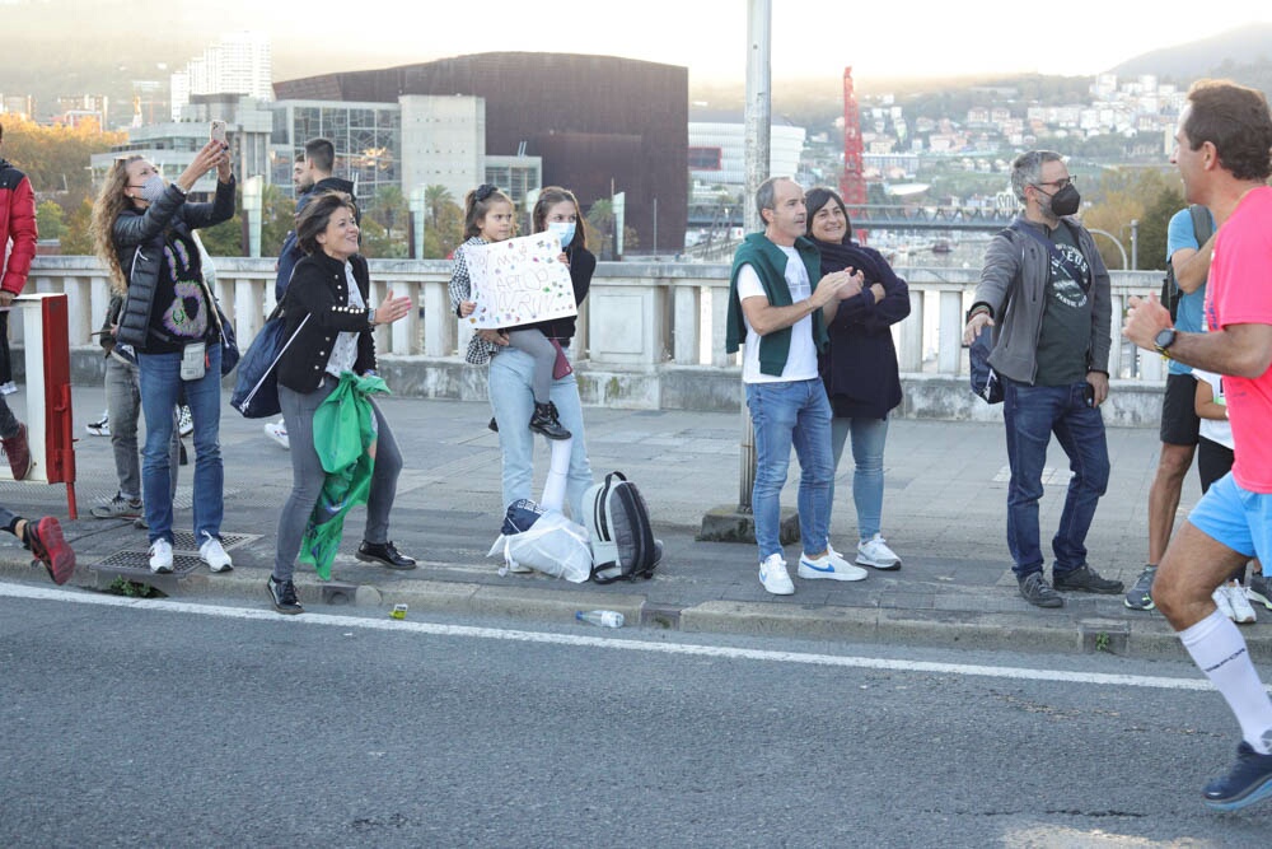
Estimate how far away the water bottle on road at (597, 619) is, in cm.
665.2
